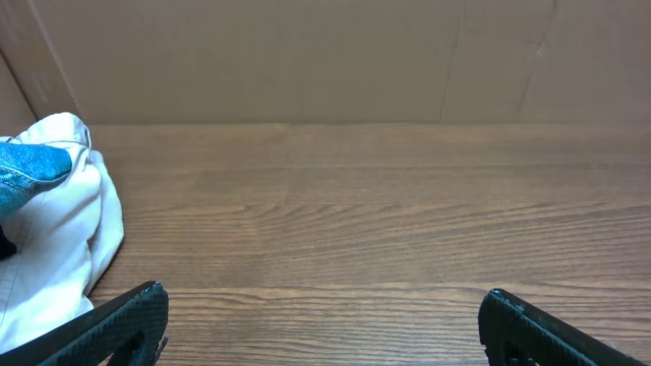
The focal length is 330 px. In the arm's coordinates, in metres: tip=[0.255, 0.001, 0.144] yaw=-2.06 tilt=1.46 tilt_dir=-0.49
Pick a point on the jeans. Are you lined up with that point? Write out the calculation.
Jeans: pixel (25, 167)
Going straight down, the gripper lands: below the image
Error right in the image ≈ -0.187 m
Error up in the image ≈ 0.115 m
Image right, in the arm's axes = (cos(yaw), sin(yaw)) = (cos(-2.06), sin(-2.06)) = (-0.470, -0.883)
Image up, in the arm's axes = (-sin(yaw), cos(yaw)) = (0.883, -0.470)
Move = error right × image right + error up × image up = -0.187 × (-0.470, -0.883) + 0.115 × (0.883, -0.470) = (0.189, 0.111) m
Goal = tip + move = (0.255, 0.001) + (0.189, 0.111) = (0.444, 0.112) m
Distance to move = √(0.189² + 0.111²) = 0.219 m
Lined up (within 0.02 m)? 0.219 ≥ 0.02, so no
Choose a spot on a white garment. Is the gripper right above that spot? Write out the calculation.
White garment: pixel (61, 234)
Going straight down, the gripper lands: below the image
Error right in the image ≈ -0.233 m
Error up in the image ≈ 0.157 m
Image right, in the arm's axes = (cos(yaw), sin(yaw)) = (cos(-2.06), sin(-2.06)) = (-0.470, -0.883)
Image up, in the arm's axes = (-sin(yaw), cos(yaw)) = (0.883, -0.470)
Move = error right × image right + error up × image up = -0.233 × (-0.470, -0.883) + 0.157 × (0.883, -0.470) = (0.248, 0.132) m
Goal = tip + move = (0.255, 0.001) + (0.248, 0.132) = (0.503, 0.133) m
Distance to move = √(0.248² + 0.132²) = 0.281 m
Lined up (within 0.02 m)? 0.281 ≥ 0.02, so no
